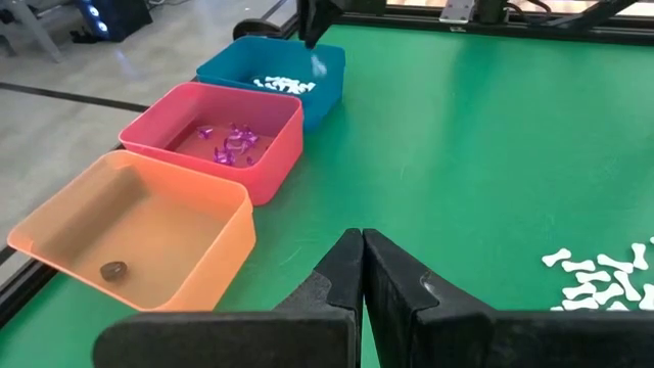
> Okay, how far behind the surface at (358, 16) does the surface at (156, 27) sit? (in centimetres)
~210.0 cm
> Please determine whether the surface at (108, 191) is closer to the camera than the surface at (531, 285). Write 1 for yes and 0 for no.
0
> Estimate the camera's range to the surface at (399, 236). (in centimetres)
~32.7 cm
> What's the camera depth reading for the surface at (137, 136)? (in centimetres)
~40.4 cm
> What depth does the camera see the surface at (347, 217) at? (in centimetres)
~35.1 cm
